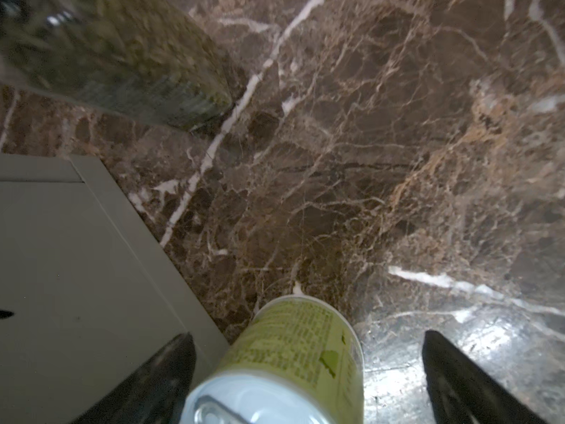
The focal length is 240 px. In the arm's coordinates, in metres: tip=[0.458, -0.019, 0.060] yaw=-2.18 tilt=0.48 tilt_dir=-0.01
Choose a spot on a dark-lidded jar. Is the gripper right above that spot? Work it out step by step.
Dark-lidded jar: at (125, 58)
Where the gripper would land: (305, 345)
Error right in the image ≈ -0.060 m
Error up in the image ≈ 0.101 m
Image right, in the arm's axes = (cos(yaw), sin(yaw)) = (cos(-2.18), sin(-2.18)) = (-0.572, -0.820)
Image up, in the arm's axes = (-sin(yaw), cos(yaw)) = (0.820, -0.572)
Move = error right · image right + error up · image up = -0.060 · (-0.572, -0.820) + 0.101 · (0.820, -0.572) = (0.117, -0.009) m
Target = tip + move = (0.458, -0.019) + (0.117, -0.009) = (0.575, -0.028) m
Distance to move = √(0.117² + (-0.009)²) = 0.117 m
Lined up (within 0.02 m)? 0.117 ≥ 0.02, so no
